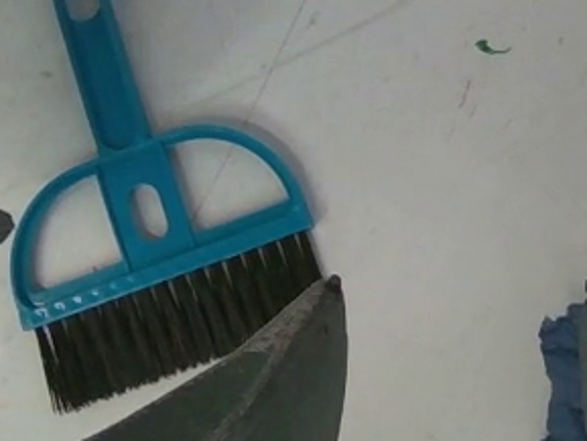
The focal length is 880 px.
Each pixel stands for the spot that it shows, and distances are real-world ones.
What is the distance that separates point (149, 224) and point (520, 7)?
0.503ft

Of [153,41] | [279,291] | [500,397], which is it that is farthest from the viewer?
[153,41]

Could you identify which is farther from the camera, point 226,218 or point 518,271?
point 226,218

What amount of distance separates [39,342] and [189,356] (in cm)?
5.4

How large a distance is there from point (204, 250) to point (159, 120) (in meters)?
0.052

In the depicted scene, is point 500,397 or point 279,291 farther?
point 279,291

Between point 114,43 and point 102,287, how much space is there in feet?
0.285

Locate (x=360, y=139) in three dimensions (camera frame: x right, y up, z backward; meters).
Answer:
(0.024, 0.029, -0.311)

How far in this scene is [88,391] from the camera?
32.7 centimetres

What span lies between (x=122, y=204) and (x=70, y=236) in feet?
0.080

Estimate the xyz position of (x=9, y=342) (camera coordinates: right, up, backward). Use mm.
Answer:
(-99, -43, -339)

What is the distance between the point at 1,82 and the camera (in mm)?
348

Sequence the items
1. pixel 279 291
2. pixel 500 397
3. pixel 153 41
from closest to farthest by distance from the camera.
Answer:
pixel 500 397
pixel 279 291
pixel 153 41

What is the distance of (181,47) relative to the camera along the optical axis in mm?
330

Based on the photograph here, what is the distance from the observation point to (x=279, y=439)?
3.77 inches

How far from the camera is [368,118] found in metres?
0.310

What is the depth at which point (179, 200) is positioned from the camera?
0.323 m

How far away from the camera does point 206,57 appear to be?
328 millimetres

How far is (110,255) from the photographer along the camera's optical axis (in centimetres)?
33.2

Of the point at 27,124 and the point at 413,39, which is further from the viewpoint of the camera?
the point at 27,124

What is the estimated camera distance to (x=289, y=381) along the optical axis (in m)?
0.103

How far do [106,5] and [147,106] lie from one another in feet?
0.132

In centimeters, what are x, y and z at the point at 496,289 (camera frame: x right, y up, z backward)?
(7.0, -2.4, -29.4)
